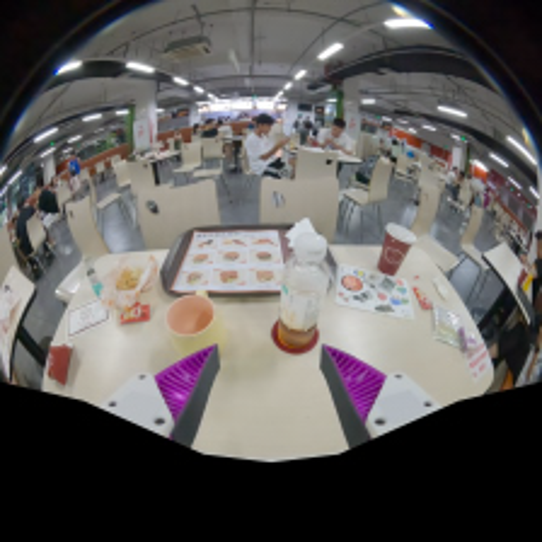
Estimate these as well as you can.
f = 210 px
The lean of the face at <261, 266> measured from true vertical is 89°.
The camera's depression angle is 40°.
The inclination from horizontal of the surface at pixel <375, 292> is 1°.
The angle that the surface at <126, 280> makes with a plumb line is 73°.
